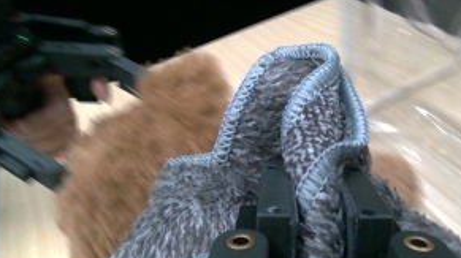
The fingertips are 16 centimetres off the table.
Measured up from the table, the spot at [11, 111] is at 13 centimetres.
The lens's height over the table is 25 centimetres.
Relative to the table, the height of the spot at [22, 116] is 13 centimetres.
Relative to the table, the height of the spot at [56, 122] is 11 centimetres.
